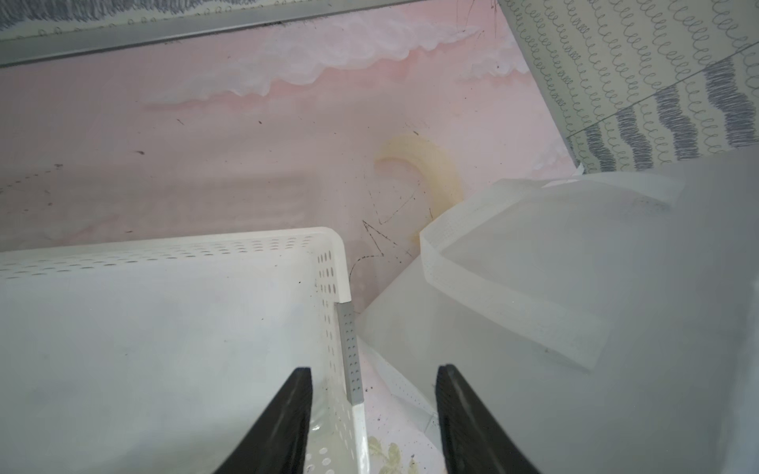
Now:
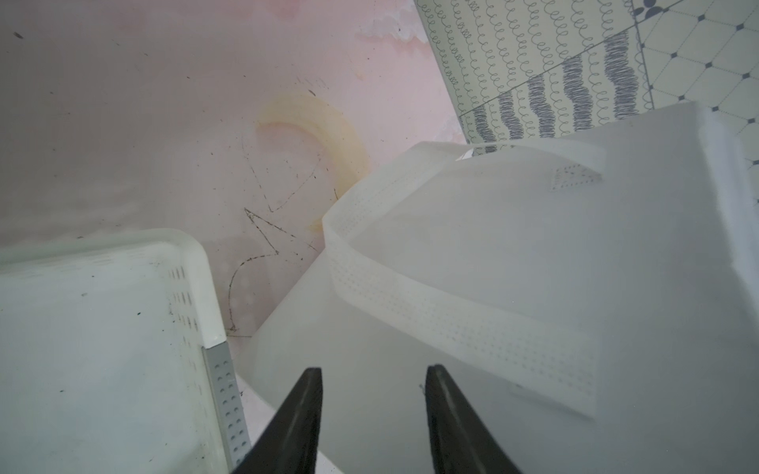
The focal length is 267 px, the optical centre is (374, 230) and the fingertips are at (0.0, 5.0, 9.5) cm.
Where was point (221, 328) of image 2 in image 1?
[349, 293]
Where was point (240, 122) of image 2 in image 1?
[363, 159]
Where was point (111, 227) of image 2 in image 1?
[284, 226]
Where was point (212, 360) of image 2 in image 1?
[342, 312]
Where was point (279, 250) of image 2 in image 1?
[384, 253]
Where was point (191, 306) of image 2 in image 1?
[333, 276]
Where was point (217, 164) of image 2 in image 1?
[347, 189]
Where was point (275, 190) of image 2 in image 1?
[384, 208]
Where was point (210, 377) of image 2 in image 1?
[341, 321]
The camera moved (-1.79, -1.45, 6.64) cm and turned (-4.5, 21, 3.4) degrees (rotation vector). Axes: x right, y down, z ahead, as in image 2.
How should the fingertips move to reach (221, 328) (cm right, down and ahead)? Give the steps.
In image 1: (349, 293)
Lens distortion: small
With the camera's turn undone = (349, 293) rotated by (4.5, -21, -3.4) degrees = (247, 281)
Shift in y = 281 - 328 = -47 px
Pixels from centre = 281 - 230 = 51 px
Depth = (focal length × move down - pixels from centre × move ahead) / shift = (267 × (-1.45) - 51 × 6.64) / (-47) = (-387.15 - 338.64) / (-47) = -725.79 / (-47) = 15.4 cm
Right of the camera ≈ -8.9 cm
Down from the camera ≈ 5.3 cm
From the fingertips = (right, down, depth) - fingertips = (-8.9, 5.3, 15.4) - (0.0, 5.0, 9.5) = (-8.9, 0.3, 5.9) cm
Is that point where the fingertips would close? no
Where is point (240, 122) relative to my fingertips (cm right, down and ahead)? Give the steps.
In image 1: (363, 159)
Lens distortion: small, but non-square pixels can throw off triangulation
Depth by eye ≈ 25.5 cm
Right of the camera ≈ -12.8 cm
Down from the camera ≈ -9.7 cm
From the fingertips = (right, down, depth) - fingertips = (-12.8, -9.7, 25.5) - (0.0, 5.0, 9.5) = (-12.8, -14.7, 16.0) cm
Is that point where the fingertips would close? no
